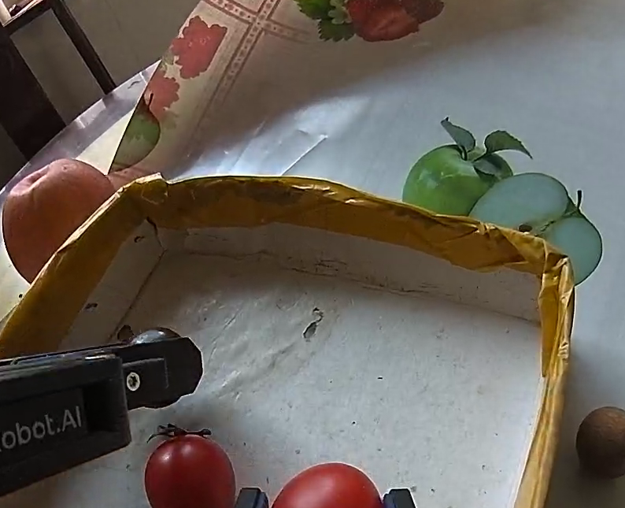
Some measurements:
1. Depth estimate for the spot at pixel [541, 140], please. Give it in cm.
About 20.4 cm from the camera.
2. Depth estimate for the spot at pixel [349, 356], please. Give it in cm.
About 17.0 cm from the camera.
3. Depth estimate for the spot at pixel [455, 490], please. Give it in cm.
About 12.8 cm from the camera.
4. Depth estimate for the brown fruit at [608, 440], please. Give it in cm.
About 11.1 cm from the camera.
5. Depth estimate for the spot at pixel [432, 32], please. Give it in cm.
About 26.6 cm from the camera.
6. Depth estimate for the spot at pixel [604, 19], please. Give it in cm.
About 23.4 cm from the camera.
